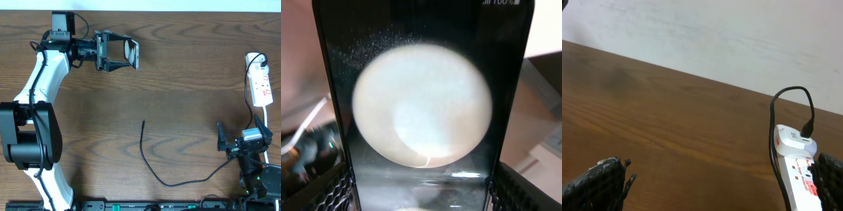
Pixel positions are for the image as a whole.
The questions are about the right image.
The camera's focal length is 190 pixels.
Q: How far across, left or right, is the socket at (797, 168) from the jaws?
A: 13.7 centimeters to the right.
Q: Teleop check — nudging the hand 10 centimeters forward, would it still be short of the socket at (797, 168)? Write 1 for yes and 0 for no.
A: 1
